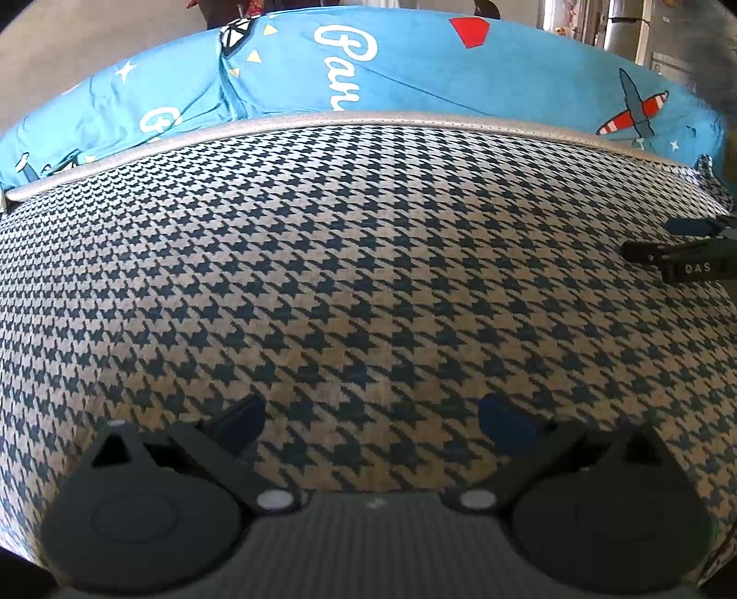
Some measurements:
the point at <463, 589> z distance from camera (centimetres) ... 4
